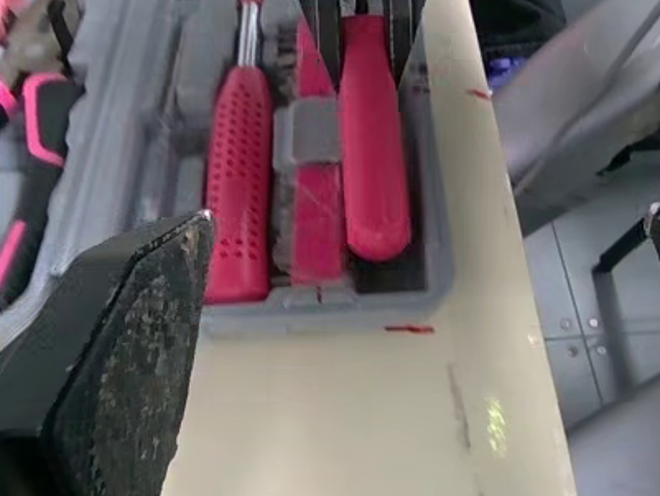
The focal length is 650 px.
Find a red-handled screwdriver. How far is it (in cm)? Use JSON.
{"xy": [242, 127], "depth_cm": 22.8}
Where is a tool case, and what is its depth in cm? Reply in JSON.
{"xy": [153, 50], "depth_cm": 25.2}
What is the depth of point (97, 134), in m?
0.23
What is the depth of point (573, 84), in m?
0.41
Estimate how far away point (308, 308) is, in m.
0.20
